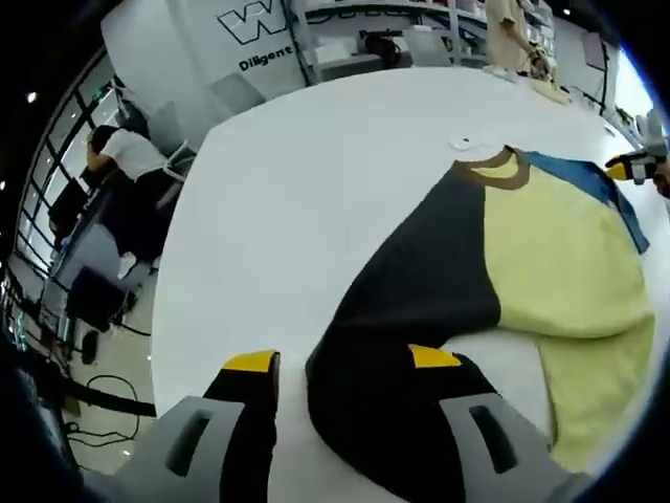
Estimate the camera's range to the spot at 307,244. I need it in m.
The depth is 0.209 m.

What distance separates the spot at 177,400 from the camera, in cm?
It's about 13.4 cm away.

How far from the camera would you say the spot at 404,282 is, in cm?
15.4 cm.

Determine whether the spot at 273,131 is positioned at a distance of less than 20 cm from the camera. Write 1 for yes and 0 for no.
0

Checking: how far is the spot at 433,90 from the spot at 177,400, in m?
It's about 0.739 m.

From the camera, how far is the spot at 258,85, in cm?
Somewhere near 162.2 cm.

